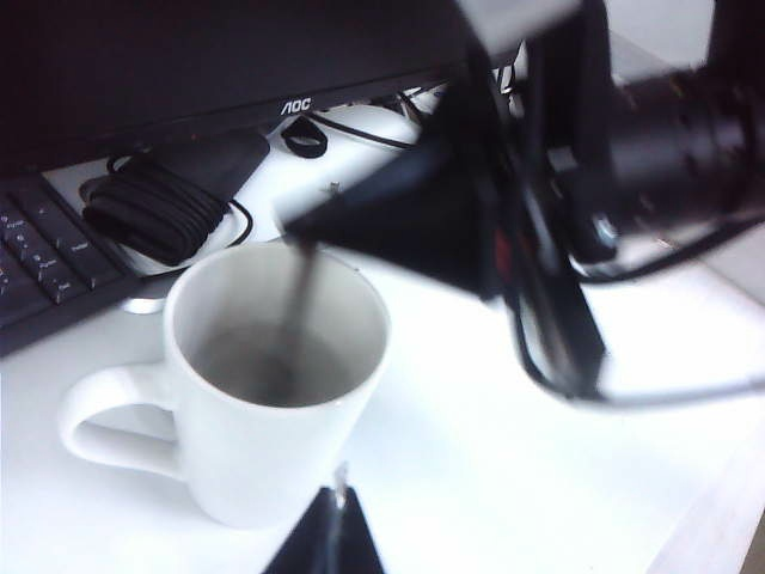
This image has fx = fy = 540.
Input: Does the spoon at pixel column 297, row 303 lie on the left-hand or right-hand side of the gripper?
Output: Left.
Input: How far in front of the tool tip does the spoon at pixel column 297, row 303 sit along the tool axis, ignoring sideways offset (centimetres)? Don't use digits.
Output: Fourteen centimetres.
